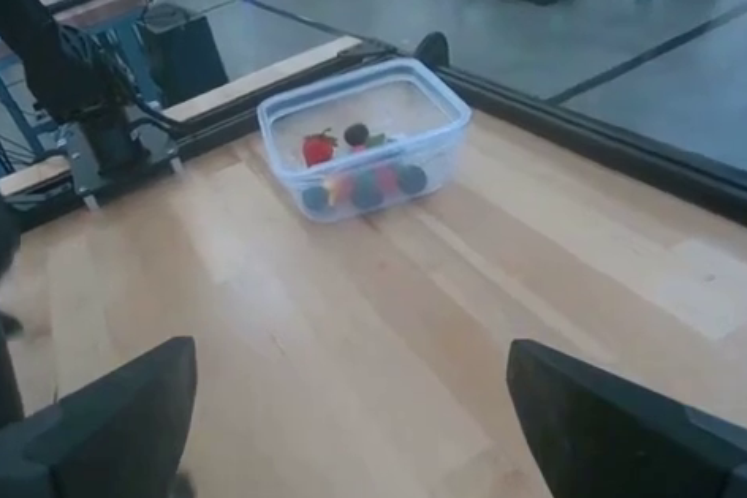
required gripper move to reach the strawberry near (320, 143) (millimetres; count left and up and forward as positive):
3, 5, 439
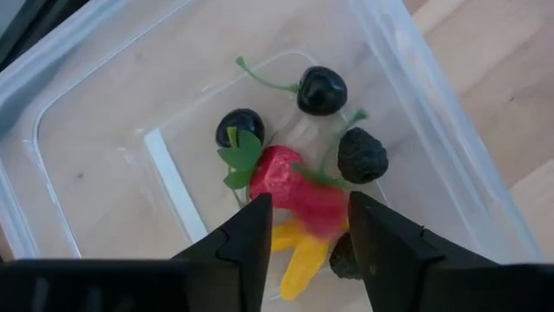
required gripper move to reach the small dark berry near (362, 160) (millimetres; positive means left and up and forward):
-28, 10, 25
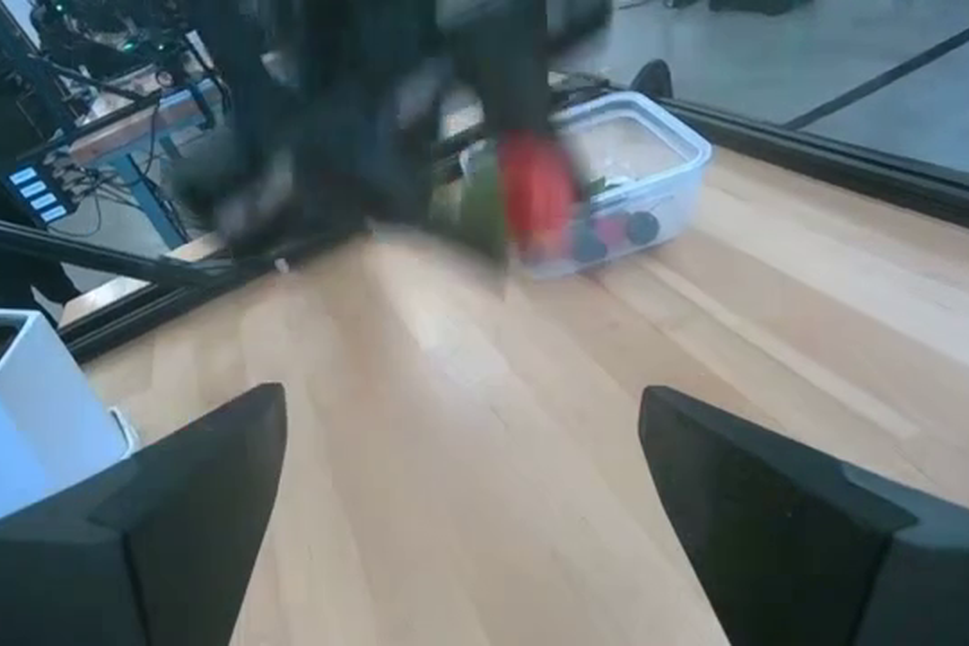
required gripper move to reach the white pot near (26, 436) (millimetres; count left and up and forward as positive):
259, -141, 218
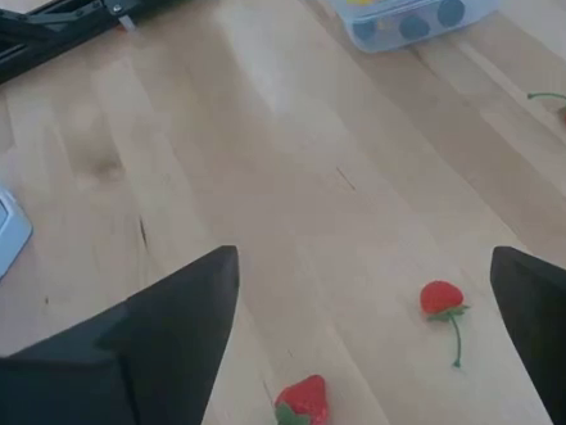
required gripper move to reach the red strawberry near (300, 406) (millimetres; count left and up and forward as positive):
31, -138, 82
